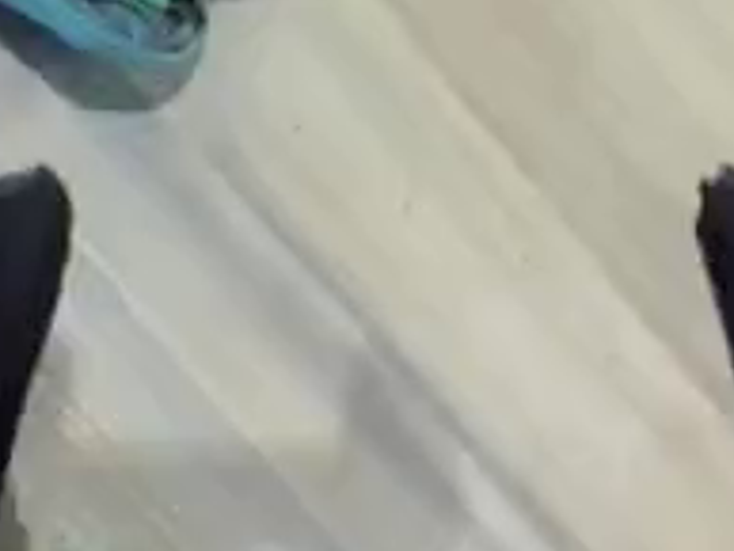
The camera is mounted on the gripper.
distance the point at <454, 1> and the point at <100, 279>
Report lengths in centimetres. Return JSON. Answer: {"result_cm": 17.0}
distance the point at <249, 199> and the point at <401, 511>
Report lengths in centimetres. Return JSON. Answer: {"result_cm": 12.8}
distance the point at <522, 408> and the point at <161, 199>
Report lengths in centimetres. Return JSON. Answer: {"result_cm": 15.9}
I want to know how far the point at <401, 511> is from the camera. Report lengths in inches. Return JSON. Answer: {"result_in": 20.7}
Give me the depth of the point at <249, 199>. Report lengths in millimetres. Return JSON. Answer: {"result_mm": 507}
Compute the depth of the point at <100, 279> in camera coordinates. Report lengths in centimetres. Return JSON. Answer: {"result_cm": 49.2}
